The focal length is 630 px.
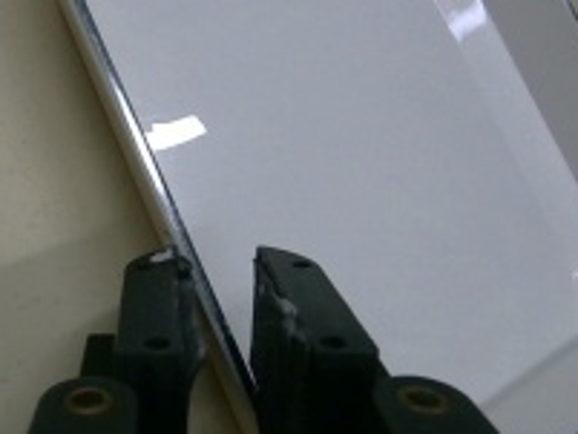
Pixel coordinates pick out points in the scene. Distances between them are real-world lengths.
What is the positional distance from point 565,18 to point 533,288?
101 millimetres

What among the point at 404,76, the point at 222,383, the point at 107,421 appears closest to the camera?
the point at 107,421

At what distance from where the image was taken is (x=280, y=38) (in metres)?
0.165

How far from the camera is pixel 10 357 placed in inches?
3.82

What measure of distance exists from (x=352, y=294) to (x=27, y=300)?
73mm

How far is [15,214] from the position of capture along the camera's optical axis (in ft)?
0.352

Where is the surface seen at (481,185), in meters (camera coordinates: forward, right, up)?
(0.194, 0.054, 0.009)

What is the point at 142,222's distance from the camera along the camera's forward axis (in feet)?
0.401

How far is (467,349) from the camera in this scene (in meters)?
0.167

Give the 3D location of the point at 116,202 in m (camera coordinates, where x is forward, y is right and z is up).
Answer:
(0.121, -0.034, 0.003)

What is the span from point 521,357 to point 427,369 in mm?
39

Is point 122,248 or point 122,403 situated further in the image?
point 122,248

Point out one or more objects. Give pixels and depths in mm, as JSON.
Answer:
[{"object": "dish", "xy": [395, 156], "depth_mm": 176}, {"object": "tray", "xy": [358, 142], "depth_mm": 169}]

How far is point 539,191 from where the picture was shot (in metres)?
0.210

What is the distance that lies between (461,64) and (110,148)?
0.126 m

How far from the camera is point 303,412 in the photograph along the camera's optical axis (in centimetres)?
7.4

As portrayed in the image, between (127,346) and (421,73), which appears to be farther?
(421,73)

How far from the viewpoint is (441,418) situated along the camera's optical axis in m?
0.068
